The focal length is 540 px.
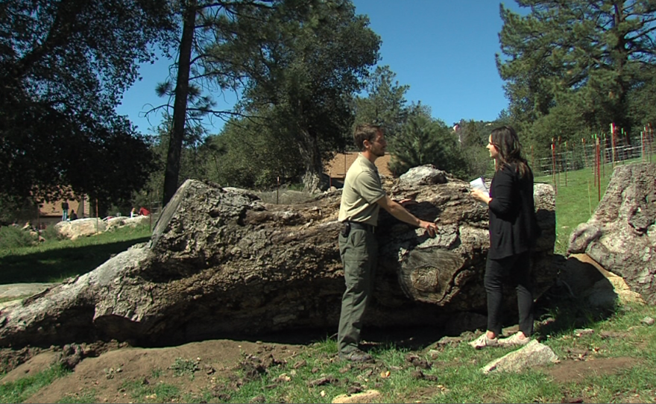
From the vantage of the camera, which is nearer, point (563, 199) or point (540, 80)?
point (563, 199)

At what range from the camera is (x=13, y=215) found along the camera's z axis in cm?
3372

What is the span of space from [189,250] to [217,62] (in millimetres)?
10081

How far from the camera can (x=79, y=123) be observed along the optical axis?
571 inches

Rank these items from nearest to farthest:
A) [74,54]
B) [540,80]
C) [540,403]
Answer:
1. [540,403]
2. [74,54]
3. [540,80]

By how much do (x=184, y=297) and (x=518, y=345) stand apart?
123 inches

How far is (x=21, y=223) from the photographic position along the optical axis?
141ft

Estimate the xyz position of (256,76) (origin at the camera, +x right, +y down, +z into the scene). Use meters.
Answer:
(-1.92, -3.35, 14.48)

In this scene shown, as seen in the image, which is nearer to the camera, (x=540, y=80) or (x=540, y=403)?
(x=540, y=403)

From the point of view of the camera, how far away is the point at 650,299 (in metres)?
5.42

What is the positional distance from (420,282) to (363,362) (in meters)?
0.94

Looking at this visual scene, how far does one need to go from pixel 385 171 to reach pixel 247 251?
4121 cm

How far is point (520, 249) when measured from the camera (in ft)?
14.9

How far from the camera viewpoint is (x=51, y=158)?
13.4 metres

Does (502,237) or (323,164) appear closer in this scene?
(502,237)

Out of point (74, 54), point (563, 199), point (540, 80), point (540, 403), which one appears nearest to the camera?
point (540, 403)

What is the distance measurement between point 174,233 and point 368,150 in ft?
6.80

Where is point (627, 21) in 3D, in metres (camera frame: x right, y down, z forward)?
(17.21, -10.39, 31.25)

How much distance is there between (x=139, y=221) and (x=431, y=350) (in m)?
22.5

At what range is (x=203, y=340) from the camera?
18.1 ft

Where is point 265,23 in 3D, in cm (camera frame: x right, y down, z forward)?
(-163, -469, 1427)

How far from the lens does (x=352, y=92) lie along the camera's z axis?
3039cm

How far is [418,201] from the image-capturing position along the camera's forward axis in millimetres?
5426
